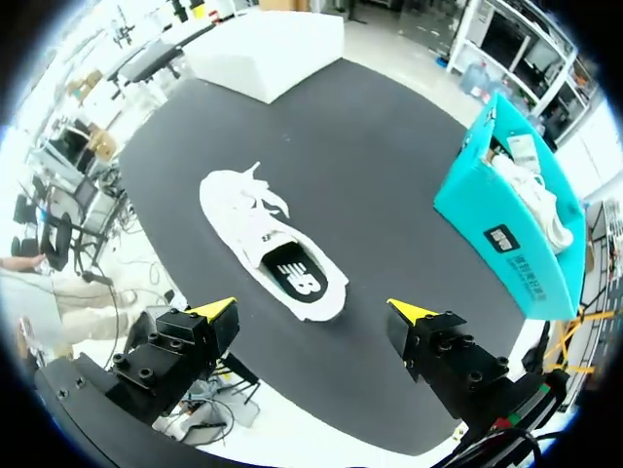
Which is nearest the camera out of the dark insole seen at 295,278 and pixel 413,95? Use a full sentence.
Depth-wise, of the dark insole seen at 295,278 and pixel 413,95, the nearer is the dark insole seen at 295,278.
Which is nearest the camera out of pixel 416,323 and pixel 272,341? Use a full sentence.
Depth-wise, of pixel 416,323 and pixel 272,341, the nearer is pixel 416,323.
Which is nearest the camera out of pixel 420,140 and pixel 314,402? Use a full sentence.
Depth-wise, of pixel 420,140 and pixel 314,402, the nearer is pixel 314,402.
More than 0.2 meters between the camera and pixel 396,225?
Yes
